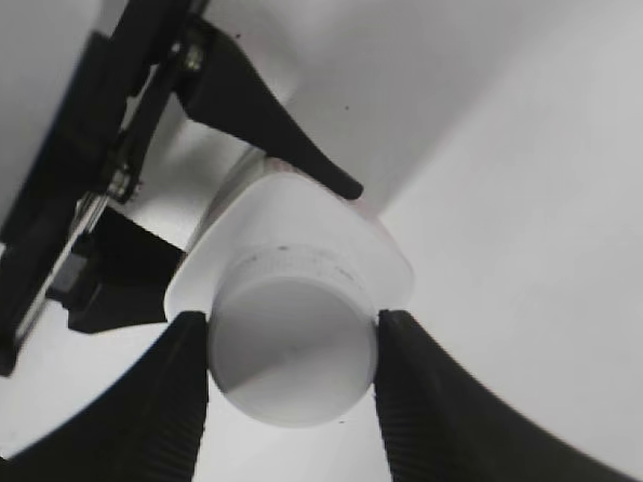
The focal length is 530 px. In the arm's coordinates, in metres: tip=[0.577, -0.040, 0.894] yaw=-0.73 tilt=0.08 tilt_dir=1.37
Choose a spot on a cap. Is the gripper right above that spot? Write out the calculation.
Cap: at (291, 362)
Where the gripper would land: (294, 350)
Gap right in the picture ≈ 0.000 m
Gap up in the picture ≈ 0.003 m
Picture right, in the arm's axes = (cos(yaw), sin(yaw)) = (cos(-0.73), sin(-0.73)) = (0.745, -0.667)
Picture up, in the arm's axes = (-sin(yaw), cos(yaw)) = (0.667, 0.745)
Move = gap right × picture right + gap up × picture up = 0.000 × (0.745, -0.667) + 0.003 × (0.667, 0.745) = (0.002, 0.002) m
Goal = tip + move = (0.577, -0.040) + (0.002, 0.002) = (0.579, -0.038) m
Length of the move = √(0.002² + 0.002²) = 0.003 m
Lined up (within 0.02 m)? 0.003 < 0.02, so yes
